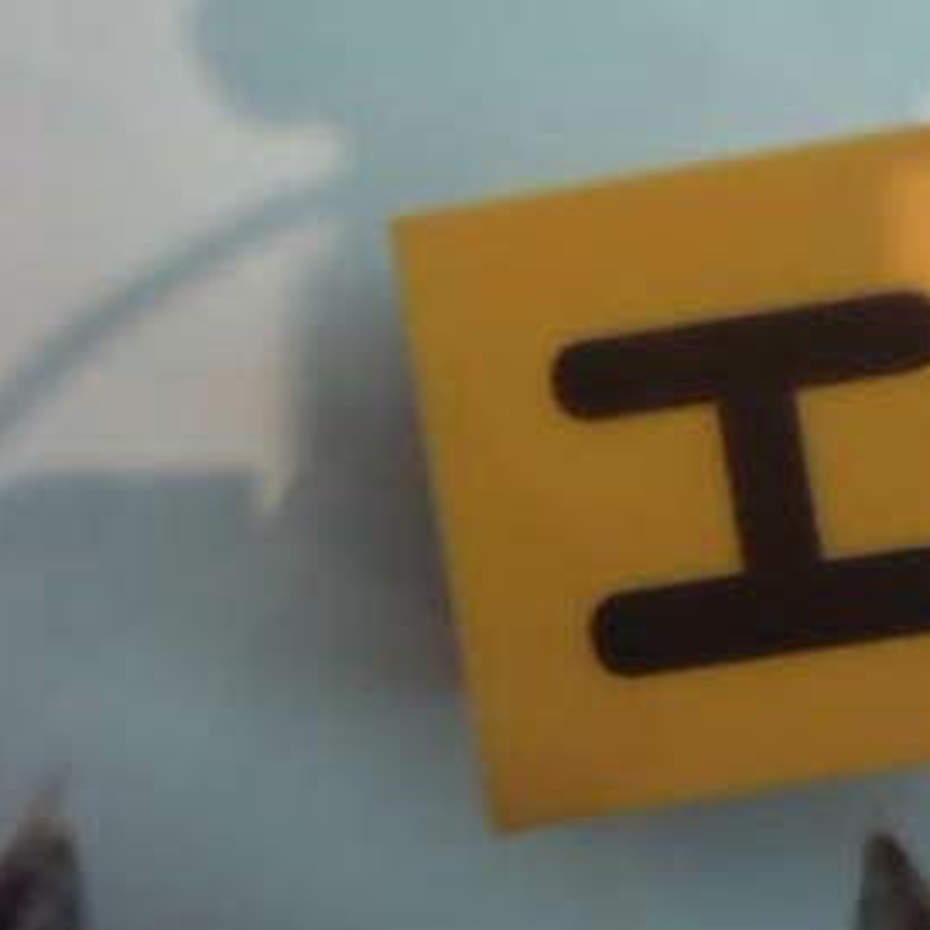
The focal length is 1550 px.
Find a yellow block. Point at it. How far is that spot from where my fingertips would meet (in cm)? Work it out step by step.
Where the fingertips would meet: pixel (465, 870), depth ≈ 9.6 cm
Yellow block: pixel (764, 456), depth ≈ 12.1 cm
Ahead = object depth - fingertip depth = 12.1 - 9.6 = 2.5 cm
Right of the fingertips ≈ 2.1 cm
Down from the fingertips ≈ -2.2 cm
Total distance = sqrt(ahead^2 + right^2 + down^2) = sqrt(2.5^2 + 2.1^2 + (-2.2)^2) = 3.9 cm
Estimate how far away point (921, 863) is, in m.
0.167
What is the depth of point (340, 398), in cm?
17.2
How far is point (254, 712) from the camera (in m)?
0.170
